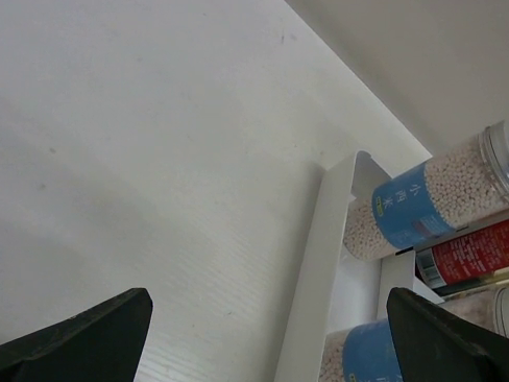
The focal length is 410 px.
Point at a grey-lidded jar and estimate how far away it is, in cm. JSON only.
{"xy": [486, 175], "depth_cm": 27.5}
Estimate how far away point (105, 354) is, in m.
0.115
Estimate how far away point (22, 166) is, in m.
0.212
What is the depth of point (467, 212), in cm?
29.5
